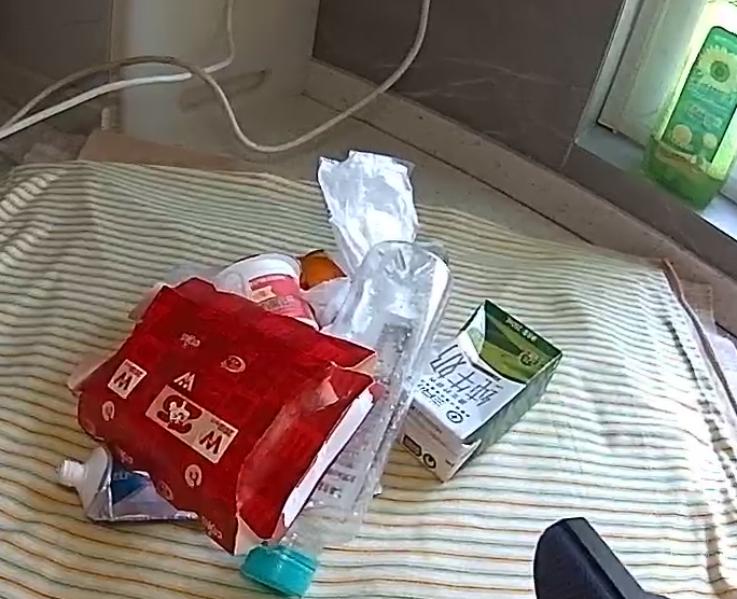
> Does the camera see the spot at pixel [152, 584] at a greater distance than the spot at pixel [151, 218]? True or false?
false
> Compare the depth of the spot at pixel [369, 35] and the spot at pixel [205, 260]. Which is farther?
the spot at pixel [369, 35]
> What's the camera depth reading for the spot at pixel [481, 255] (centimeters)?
58.2 cm
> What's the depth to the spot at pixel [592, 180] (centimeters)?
67.0 cm
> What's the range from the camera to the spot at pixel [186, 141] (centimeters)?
64.4 cm
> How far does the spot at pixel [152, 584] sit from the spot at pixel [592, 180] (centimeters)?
57.8 cm
